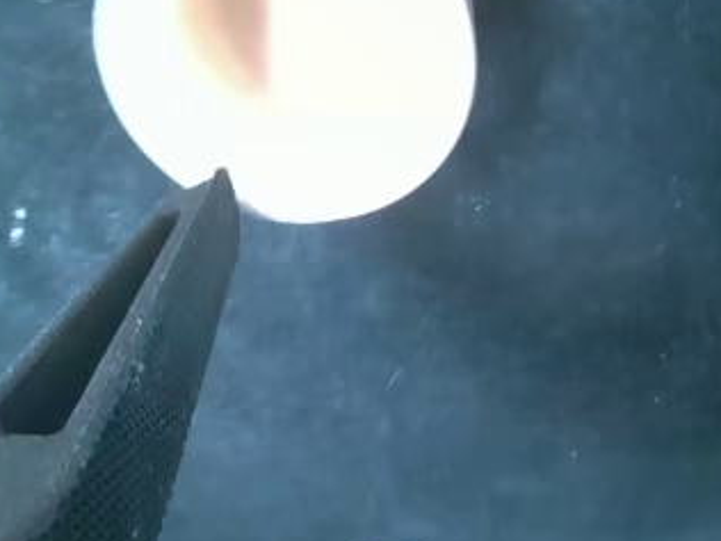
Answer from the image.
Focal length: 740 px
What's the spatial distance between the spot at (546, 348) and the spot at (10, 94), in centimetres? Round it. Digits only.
14
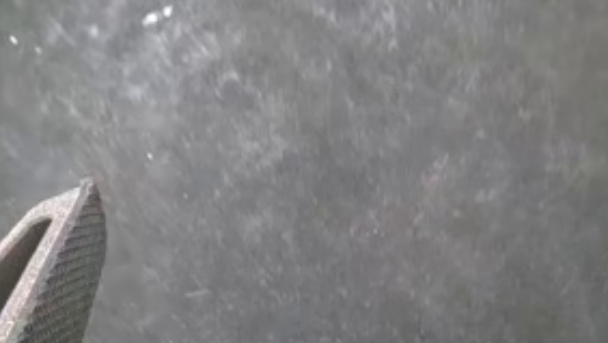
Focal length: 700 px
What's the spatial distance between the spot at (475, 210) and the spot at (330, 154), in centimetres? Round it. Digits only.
5
